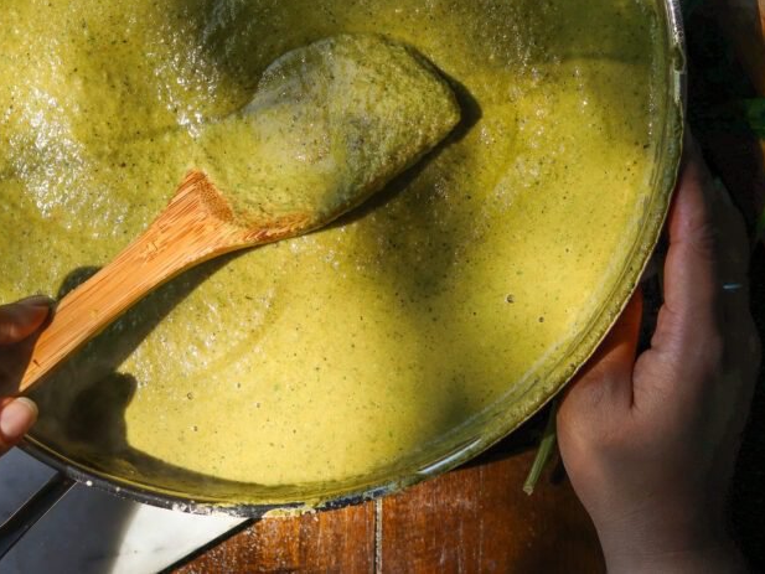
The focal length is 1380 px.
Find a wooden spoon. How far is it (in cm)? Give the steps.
Location: (270, 171)
Edge pixels: (19, 384), (427, 61)
Size in the image = √((427 − 19)² + (384 − 61)²) = 520 px
True size ≈ 18.5 cm
Distance from the camera = focal length × true size / size in the image = 1380 × 18.5 / 520 = 49.1 cm
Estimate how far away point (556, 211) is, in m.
0.508
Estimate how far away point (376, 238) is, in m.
0.515
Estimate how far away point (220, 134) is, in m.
0.507
